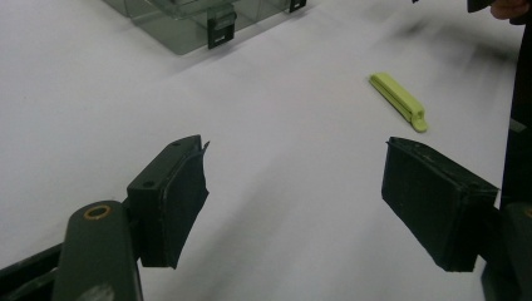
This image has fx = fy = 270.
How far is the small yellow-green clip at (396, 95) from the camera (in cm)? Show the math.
Physical size ≈ 6.2 cm
Endpoints: (375, 73), (427, 126)
Apparent size = √((427 - 375)² + (126 - 73)²) = 74 px
Depth = focal length · physical size / apparent size = 270 · 6.2 / 74 = 22.6 cm
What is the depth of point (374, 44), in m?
0.29
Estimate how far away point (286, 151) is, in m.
0.18
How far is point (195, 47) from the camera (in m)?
0.22
